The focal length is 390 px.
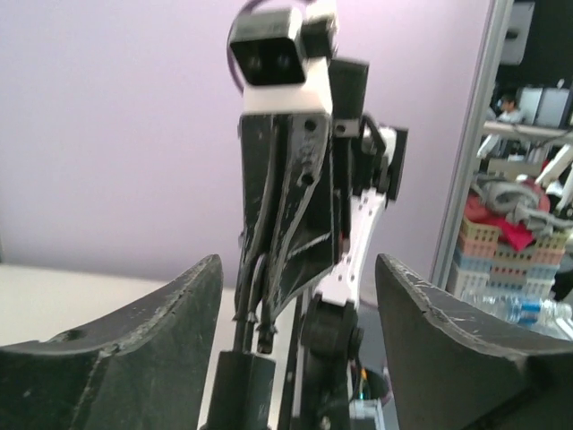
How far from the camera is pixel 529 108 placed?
430.6 cm

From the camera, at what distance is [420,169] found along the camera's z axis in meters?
0.775

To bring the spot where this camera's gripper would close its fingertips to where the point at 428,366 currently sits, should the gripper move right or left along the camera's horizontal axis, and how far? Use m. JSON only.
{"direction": "right", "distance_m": 0.028}

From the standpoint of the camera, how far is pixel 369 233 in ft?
1.883

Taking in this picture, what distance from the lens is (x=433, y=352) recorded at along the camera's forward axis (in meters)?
0.083

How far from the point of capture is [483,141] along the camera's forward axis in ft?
2.862

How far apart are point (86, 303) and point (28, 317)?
0.308 feet

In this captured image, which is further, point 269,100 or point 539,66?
point 539,66

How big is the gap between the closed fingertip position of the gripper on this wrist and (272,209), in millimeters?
71

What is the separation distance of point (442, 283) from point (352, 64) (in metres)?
0.675

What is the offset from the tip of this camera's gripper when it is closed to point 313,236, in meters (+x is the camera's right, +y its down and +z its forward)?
(0.012, -0.005, 0.086)

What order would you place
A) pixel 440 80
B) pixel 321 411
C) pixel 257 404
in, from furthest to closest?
pixel 440 80, pixel 321 411, pixel 257 404

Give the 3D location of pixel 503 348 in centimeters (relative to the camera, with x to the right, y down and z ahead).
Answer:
(3.5, 2.1, 5.9)

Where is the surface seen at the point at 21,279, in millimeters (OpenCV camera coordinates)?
(-554, 136, 825)

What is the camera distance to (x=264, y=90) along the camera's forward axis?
24.4cm

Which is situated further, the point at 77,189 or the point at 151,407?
the point at 77,189

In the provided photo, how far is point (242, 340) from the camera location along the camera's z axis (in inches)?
6.73

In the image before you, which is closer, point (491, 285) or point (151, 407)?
point (151, 407)

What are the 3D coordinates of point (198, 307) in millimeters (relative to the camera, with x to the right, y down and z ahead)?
(-26, 27, 115)

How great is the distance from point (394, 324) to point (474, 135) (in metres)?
0.722

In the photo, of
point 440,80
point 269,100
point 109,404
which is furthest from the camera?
point 440,80

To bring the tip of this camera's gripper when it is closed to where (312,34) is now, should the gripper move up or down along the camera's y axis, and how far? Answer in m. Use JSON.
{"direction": "up", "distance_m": 0.121}

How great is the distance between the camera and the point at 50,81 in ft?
2.578

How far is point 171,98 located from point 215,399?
0.717 metres

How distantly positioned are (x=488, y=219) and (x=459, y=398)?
81.0 cm

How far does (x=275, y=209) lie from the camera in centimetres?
21.7

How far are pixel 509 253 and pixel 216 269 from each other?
0.798m
